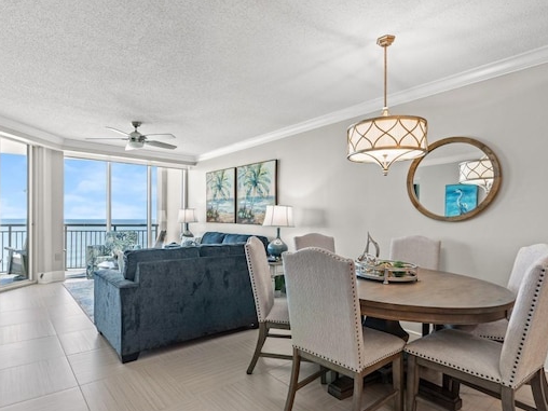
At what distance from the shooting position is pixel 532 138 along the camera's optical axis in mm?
2838

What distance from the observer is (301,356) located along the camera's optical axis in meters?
2.02

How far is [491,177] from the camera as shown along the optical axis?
119 inches

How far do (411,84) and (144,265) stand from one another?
311 centimetres

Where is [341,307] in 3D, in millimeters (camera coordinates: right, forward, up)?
(349, 1752, -542)

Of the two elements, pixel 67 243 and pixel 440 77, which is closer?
pixel 440 77

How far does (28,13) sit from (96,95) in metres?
1.45

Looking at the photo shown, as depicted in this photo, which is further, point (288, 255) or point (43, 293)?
point (43, 293)

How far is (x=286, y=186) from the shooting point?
4900 mm

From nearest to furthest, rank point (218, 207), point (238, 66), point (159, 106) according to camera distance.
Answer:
point (238, 66)
point (159, 106)
point (218, 207)

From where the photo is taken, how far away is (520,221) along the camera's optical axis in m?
2.88

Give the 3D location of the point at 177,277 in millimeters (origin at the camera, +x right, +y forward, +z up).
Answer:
(-887, 2887, -659)

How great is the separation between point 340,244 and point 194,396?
253 centimetres

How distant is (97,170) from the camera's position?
6.27 metres

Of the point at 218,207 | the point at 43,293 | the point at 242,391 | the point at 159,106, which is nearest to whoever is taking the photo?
the point at 242,391

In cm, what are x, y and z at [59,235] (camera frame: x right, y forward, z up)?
(-380, 543, -53)

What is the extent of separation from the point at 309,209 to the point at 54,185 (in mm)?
4439

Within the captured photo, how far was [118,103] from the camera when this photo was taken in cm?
364

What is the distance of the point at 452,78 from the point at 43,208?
6.07m

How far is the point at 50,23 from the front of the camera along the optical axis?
209 centimetres

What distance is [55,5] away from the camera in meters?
1.93

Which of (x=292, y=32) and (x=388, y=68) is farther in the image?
(x=388, y=68)

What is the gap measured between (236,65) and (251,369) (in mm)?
2498
